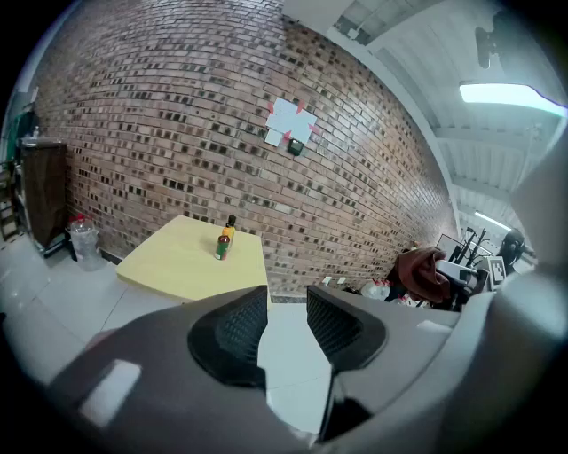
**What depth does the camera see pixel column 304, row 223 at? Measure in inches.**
41.5

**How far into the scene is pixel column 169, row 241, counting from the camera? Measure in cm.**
52.7

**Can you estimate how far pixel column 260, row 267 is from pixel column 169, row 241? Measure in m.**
0.471

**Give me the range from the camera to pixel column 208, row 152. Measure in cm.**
70.7

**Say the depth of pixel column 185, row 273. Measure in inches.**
16.8

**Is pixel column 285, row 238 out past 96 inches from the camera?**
no

